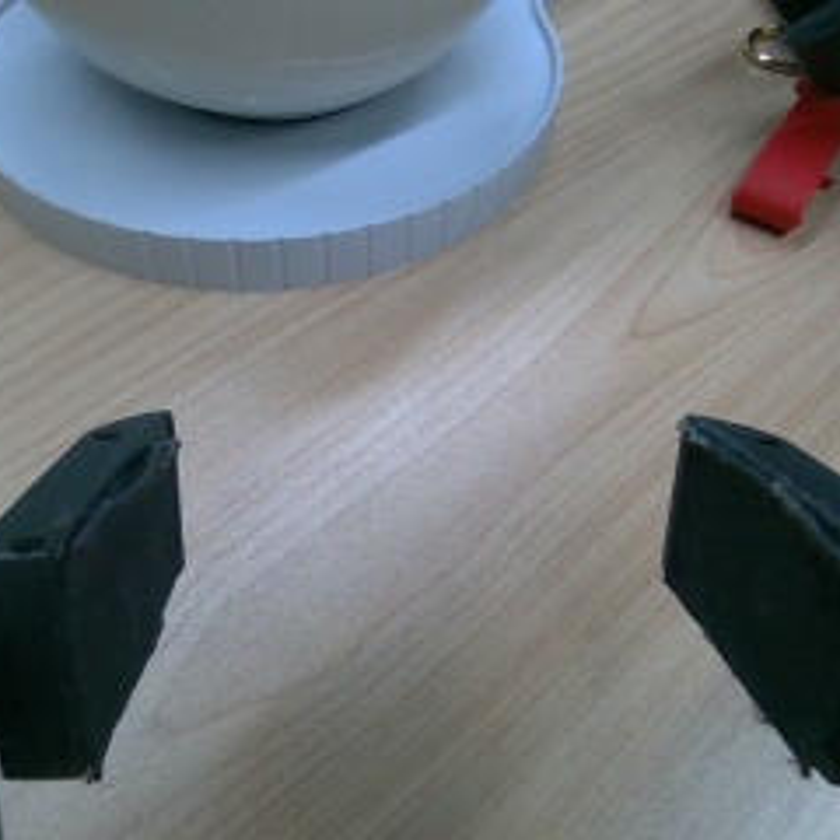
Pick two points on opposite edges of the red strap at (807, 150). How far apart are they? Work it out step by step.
Real size: about 1.5 cm
Edges: (777, 133), (829, 163)
Apparent size = sqrt((829 - 777)^2 + (163 - 133)^2) = 60 px
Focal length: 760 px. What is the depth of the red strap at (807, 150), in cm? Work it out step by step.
Depth = focal length * real size / apparent size = 760 * 1.5 / 60 = 19.0 cm
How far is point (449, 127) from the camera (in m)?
0.197
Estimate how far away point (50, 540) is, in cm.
6.8
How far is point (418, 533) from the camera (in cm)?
14.5
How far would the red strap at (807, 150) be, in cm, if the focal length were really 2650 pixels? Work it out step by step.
Depth = focal length * real size / apparent size = 2650 * 1.5 / 60 = 66.2 cm
